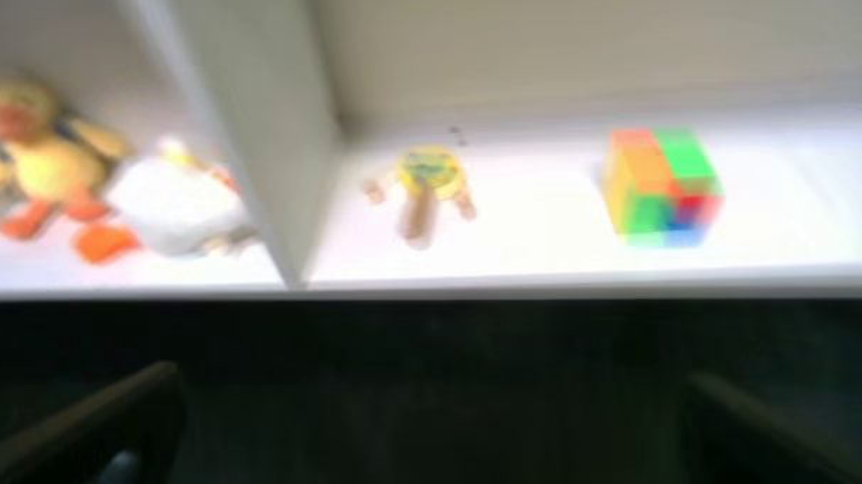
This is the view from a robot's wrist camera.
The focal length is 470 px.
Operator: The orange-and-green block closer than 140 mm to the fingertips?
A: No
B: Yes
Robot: A
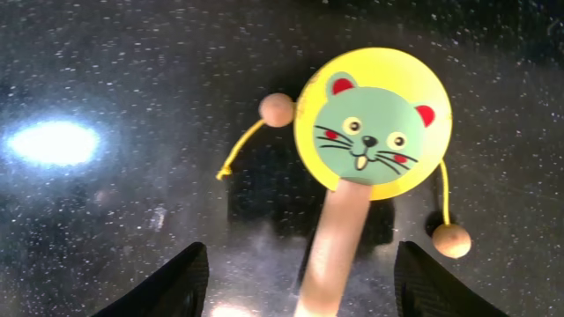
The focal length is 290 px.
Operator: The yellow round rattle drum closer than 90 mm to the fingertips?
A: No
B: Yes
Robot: B
